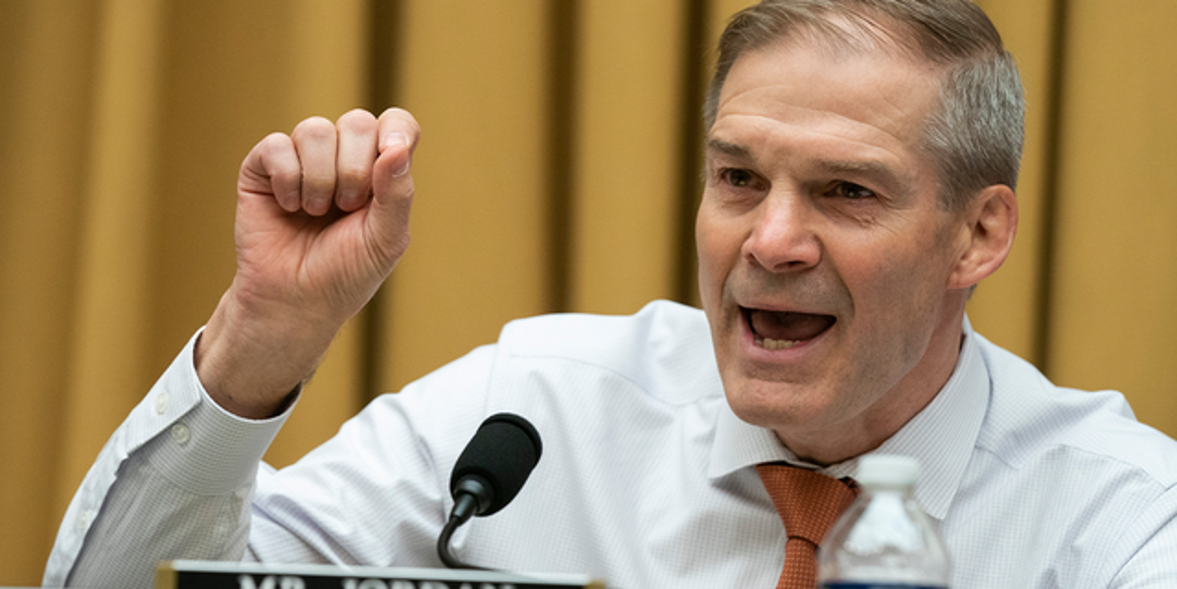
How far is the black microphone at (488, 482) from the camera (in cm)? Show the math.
Edge pixels: (519, 415), (446, 567)
True size parallel to the image plane ~ 8.0 cm
Apparent size = sqrt((519 - 446)**2 + (567 - 415)**2) = 169 px
Focal length ~ 5150 px
Distance from the camera = focal length * true size / apparent size = 5150 * 8.0 / 169 = 243.8 cm
